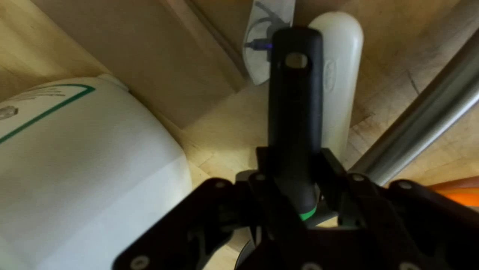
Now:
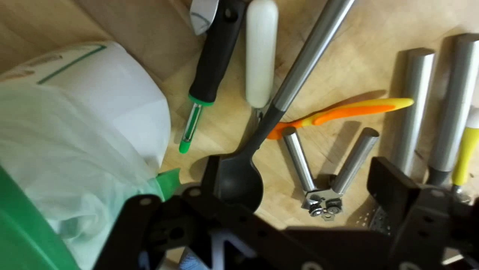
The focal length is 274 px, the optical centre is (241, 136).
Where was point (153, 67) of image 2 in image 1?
[166, 111]
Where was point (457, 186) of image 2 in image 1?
out of view
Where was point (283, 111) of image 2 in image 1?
hidden
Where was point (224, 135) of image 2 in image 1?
hidden
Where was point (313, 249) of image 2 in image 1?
on the gripper
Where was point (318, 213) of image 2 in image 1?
out of view
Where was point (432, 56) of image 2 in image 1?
out of view
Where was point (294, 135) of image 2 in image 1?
hidden
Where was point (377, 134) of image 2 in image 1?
out of view
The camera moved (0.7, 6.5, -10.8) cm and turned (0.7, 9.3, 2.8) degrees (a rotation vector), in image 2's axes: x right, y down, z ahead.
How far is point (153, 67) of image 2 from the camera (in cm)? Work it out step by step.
In image 1: (166, 111)
Lens distortion: small
Without the rotation = (166, 111) rotated by (-0.7, -9.3, -2.8) degrees = (114, 118)
Shift in y = 118 - 67 = 51 px
Pixels from centre = 118 - 136 = -18 px
Depth = (focal length × move down - pixels from centre × move ahead) / shift = (274 × 6.5 - (-18) × (-10.8)) / 51 = (1781 - 194.4) / 51 = 1586.6 / 51 = 31.1 cm
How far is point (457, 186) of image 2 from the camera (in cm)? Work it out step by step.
In image 1: out of view, so can't triangulate
Depth by eye ≈ 36.3 cm
